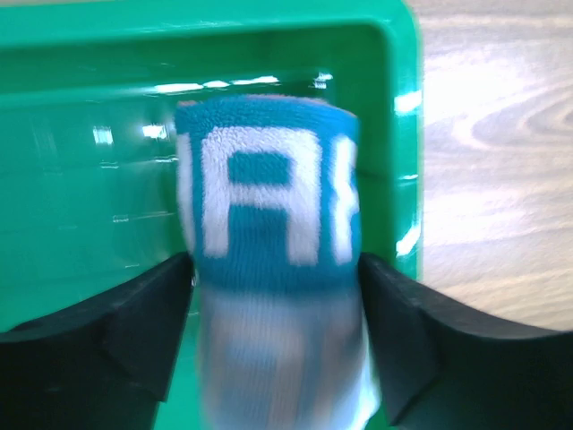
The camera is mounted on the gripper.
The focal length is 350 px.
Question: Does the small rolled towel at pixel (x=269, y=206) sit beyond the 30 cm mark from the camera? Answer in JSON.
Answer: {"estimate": false}

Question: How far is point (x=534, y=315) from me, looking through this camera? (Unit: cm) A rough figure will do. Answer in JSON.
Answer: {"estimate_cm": 22}

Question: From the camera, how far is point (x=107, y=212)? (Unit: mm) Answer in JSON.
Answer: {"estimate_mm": 167}

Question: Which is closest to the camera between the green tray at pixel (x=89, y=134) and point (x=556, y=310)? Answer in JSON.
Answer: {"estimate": "green tray at pixel (x=89, y=134)"}

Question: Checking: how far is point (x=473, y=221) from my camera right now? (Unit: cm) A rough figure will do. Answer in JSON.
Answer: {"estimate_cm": 20}

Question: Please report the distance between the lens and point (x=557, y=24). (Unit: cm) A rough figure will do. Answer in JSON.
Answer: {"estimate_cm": 18}

